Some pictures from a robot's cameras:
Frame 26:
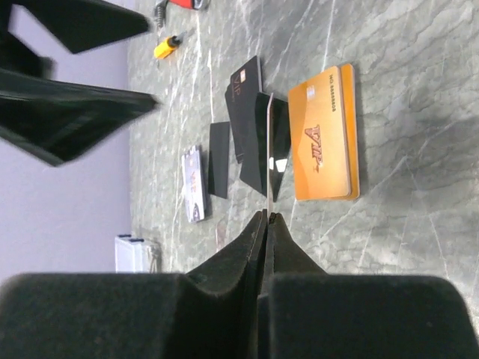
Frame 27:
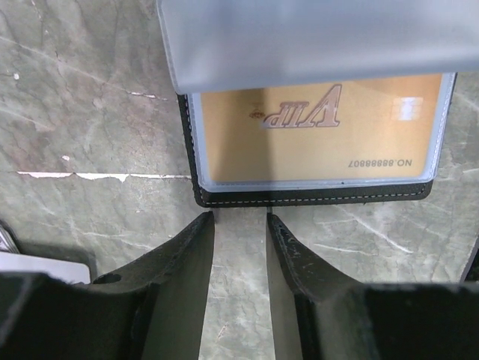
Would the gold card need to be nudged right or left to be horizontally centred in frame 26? Left.
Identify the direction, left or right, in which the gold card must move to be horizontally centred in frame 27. Left.
